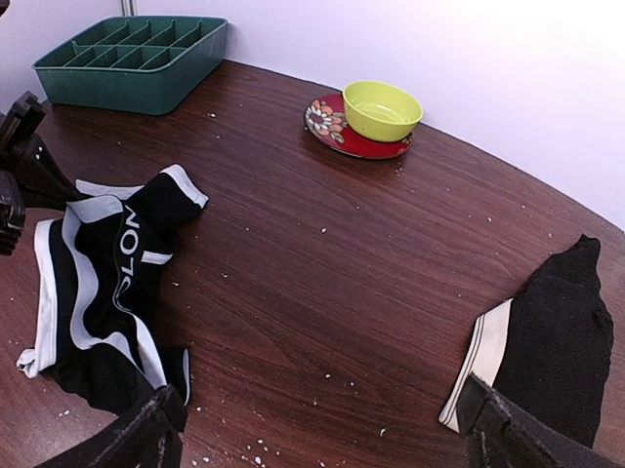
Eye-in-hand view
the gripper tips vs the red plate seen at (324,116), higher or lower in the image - lower
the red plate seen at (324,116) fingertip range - 43 centimetres
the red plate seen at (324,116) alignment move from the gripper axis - 1 centimetre right / 6 centimetres up
